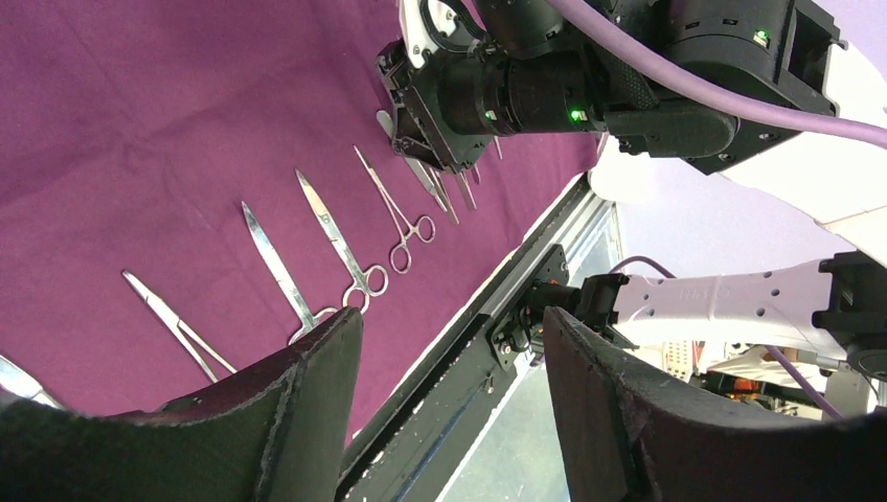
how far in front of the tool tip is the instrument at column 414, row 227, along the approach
Something like 21.6cm.
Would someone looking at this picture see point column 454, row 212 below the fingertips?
No.
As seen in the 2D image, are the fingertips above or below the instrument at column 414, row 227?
The fingertips appear below the instrument at column 414, row 227 in the 2D image.
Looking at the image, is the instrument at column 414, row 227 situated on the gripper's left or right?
Left, that's it.
